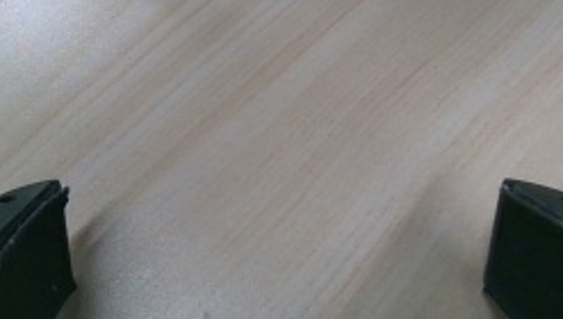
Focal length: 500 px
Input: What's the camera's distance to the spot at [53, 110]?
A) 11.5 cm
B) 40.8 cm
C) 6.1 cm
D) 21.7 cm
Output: A
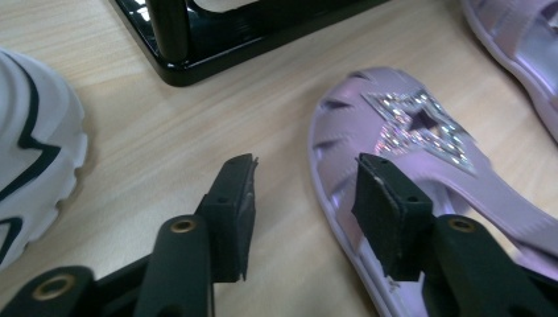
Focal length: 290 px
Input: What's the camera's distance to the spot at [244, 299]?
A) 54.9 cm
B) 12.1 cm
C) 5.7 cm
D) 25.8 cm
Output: B
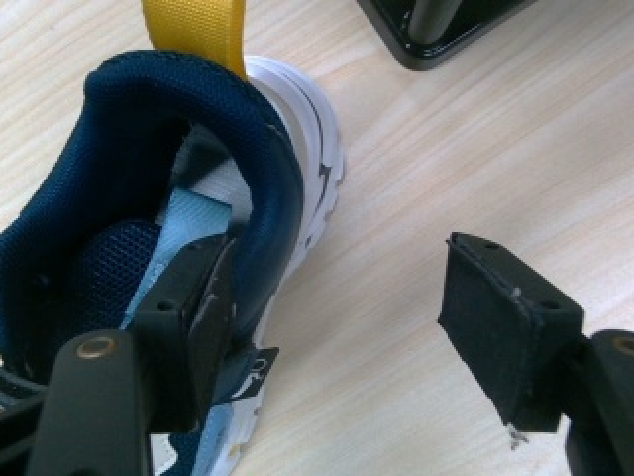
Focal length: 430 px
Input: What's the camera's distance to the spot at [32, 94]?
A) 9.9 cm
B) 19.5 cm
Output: B
